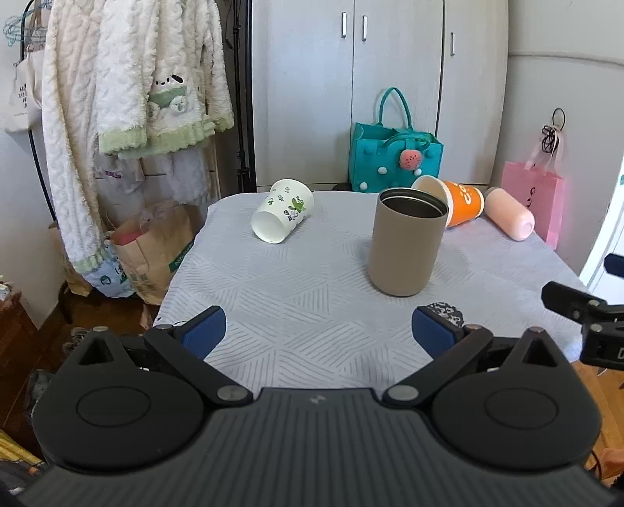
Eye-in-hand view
Compared with the white paper cup at x=289, y=203, which side edge of the frame is the tan cylindrical cup at x=410, y=218 closer to, right or left? -> Right
If a scanner bar swept this photo starting at its right side, which would it pass over later, the tan cylindrical cup at x=410, y=218 or the white paper cup at x=289, y=203? -> The white paper cup
After the wrist spins the camera 360 degrees about its viewing axis, where does the orange paper cup at x=464, y=201 appear, right or left? -> Right
If a torch held at the camera lights two identical objects, which ends up lit more strongly, the tan cylindrical cup at x=410, y=218 or the white paper cup at x=289, y=203? -> The tan cylindrical cup
